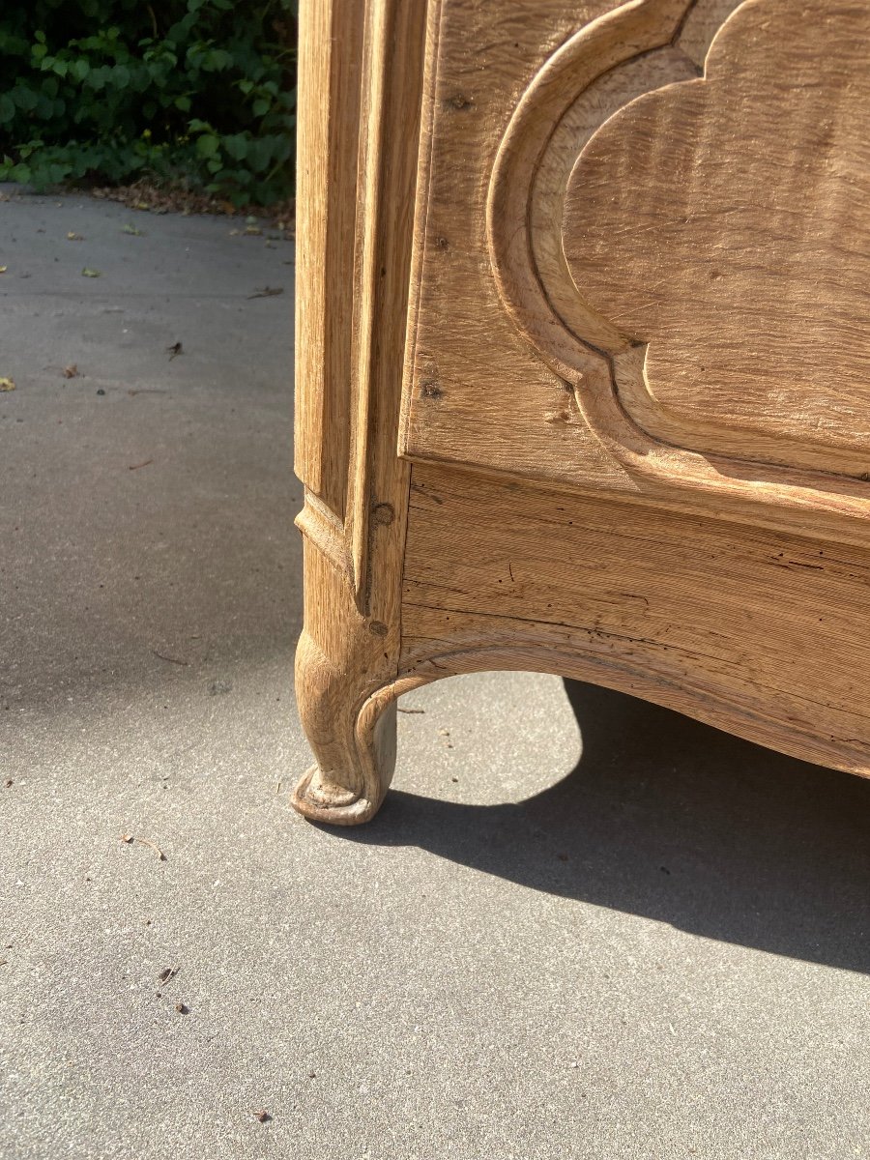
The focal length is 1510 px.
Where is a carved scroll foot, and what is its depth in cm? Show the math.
Pixel: (342, 741)
Edge pixels: (305, 632), (354, 825)
Size in pixels = √((354 - 305)² + (825 - 632)²) = 199 px
True size ≈ 13.0 cm
Depth = focal length · true size / size in pixels = 1510 · 13.0 / 199 = 98.6 cm
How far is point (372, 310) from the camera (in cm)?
84.5
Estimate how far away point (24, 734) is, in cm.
107.1
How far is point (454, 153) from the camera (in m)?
0.79
